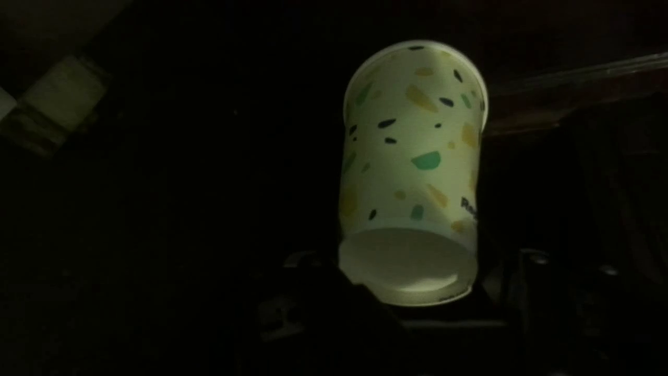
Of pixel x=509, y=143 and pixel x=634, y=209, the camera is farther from pixel x=509, y=143.
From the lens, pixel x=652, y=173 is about 19.3 cm away.
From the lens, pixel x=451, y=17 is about 21.4 cm away.
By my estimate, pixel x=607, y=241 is 18.6 cm from the camera.
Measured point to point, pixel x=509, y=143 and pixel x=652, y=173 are 8.3 cm apart.
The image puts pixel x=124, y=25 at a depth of 18.9 cm.
